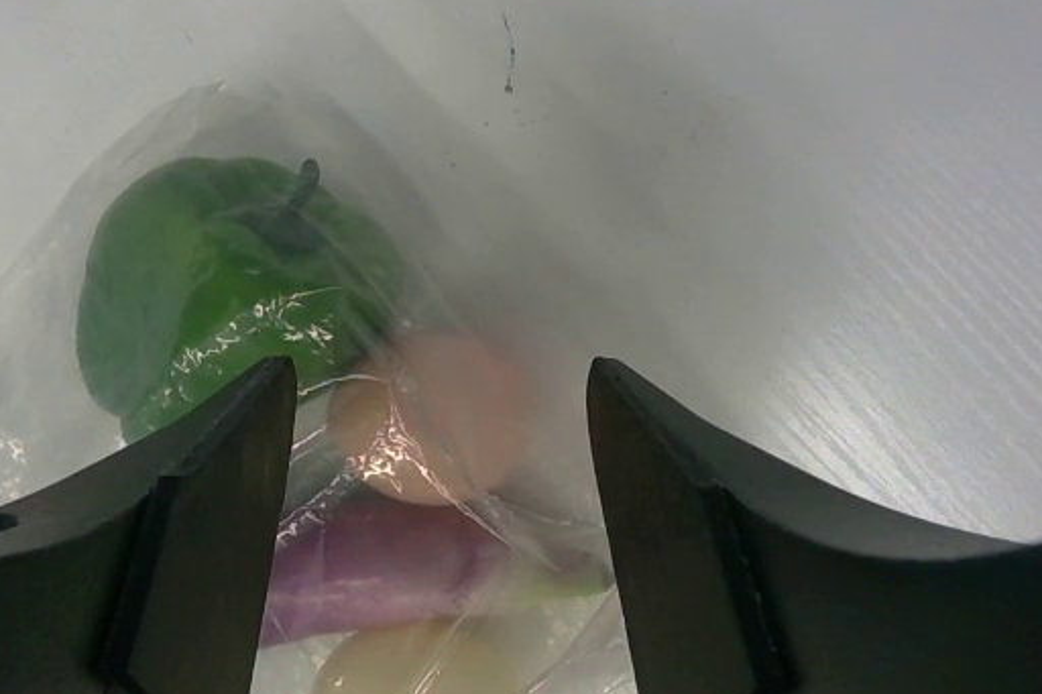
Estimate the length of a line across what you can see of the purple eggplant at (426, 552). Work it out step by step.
True span ≈ 3.1 cm
Opposite edges: (420, 504), (436, 617)
Apparent span = sqrt((436 - 420)^2 + (617 - 504)^2) = 114 px
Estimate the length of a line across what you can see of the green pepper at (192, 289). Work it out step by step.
True span ≈ 9.2 cm
Opposite edges: (78, 321), (388, 236)
Apparent span = sqrt((388 - 78)^2 + (321 - 236)^2) = 321 px
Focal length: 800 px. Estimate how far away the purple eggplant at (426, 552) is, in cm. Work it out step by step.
Distance from the camera = focal length * true span / apparent span = 800 * 3.1 / 114 = 21.8 cm
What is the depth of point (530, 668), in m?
0.22
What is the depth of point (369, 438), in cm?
20.0
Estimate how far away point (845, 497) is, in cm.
8.4
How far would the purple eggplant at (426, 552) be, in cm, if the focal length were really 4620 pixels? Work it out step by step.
Distance from the camera = focal length * true span / apparent span = 4620 * 3.1 / 114 = 125.6 cm
